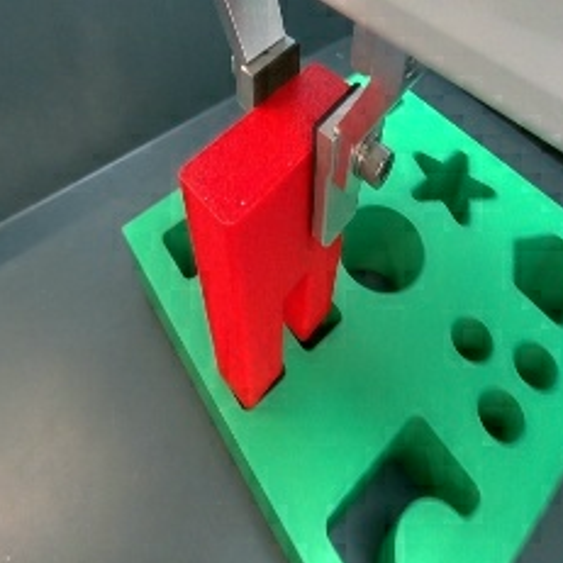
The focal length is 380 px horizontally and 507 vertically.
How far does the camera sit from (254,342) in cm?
15.5

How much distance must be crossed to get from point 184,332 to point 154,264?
0.041 m

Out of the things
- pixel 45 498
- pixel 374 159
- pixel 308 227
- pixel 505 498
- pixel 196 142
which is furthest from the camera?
pixel 196 142

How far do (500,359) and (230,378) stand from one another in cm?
13.8

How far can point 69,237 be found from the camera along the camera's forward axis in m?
0.298

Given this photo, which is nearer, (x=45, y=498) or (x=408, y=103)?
(x=45, y=498)

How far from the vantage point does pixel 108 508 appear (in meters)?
0.209

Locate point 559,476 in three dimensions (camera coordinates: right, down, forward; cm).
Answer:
(12.3, 6.5, 16.9)

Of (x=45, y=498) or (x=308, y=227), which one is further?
(x=45, y=498)

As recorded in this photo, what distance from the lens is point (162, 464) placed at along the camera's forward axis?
0.220 m

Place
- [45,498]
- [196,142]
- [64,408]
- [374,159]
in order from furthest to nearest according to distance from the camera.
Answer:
[196,142] > [64,408] > [45,498] > [374,159]

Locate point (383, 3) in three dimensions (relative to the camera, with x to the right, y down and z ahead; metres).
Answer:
(0.020, -0.042, 0.074)

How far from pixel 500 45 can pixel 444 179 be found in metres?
0.227

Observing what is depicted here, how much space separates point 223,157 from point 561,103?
8.8 cm

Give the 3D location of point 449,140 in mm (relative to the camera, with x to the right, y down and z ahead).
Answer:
(122, -77, 273)

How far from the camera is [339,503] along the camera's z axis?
6.61 inches

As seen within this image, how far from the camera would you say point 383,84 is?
10.0cm

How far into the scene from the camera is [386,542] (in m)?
0.174

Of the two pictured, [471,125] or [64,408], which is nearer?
[64,408]

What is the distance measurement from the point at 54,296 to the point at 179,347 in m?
0.118

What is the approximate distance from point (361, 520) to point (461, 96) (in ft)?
1.082

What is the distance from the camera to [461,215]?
0.906 feet

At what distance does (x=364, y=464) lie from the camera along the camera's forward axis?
0.172 meters
